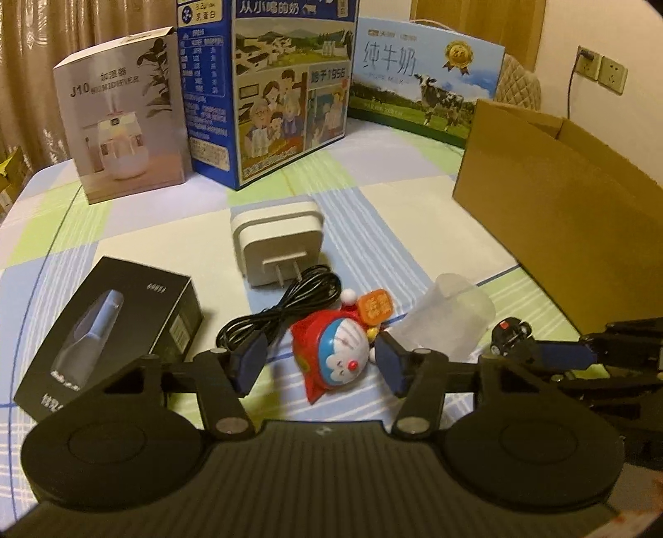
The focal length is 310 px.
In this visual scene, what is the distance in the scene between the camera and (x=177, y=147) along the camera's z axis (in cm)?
30.6

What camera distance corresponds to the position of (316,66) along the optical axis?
323 mm

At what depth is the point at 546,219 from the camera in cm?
22.7

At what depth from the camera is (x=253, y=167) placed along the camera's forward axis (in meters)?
0.332

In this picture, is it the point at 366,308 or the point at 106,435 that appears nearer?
the point at 106,435

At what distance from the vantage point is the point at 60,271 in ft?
0.730

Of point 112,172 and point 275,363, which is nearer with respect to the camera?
point 275,363

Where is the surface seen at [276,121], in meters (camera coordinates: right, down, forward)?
(-0.053, -0.160, 0.323)

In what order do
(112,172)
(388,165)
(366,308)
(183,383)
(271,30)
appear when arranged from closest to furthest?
(183,383)
(366,308)
(271,30)
(112,172)
(388,165)

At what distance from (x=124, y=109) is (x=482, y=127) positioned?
376 millimetres

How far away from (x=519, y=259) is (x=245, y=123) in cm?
31.2

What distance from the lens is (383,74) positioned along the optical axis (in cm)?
45.9

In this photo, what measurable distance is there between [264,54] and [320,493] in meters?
0.331

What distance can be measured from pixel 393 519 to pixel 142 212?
34.5cm

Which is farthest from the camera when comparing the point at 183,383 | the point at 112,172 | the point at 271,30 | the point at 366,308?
the point at 112,172

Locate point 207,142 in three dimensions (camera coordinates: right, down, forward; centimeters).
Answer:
(-12.8, -13.4, 30.9)

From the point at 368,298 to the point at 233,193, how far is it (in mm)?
211

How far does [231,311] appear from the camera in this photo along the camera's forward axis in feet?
0.706

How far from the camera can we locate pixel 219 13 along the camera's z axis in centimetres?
19.7

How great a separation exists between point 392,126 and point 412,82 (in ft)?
0.306

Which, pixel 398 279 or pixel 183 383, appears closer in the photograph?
pixel 183 383

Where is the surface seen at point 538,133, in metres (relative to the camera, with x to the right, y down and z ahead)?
(0.190, -0.114, 0.208)

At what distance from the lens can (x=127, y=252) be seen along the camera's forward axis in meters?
0.249
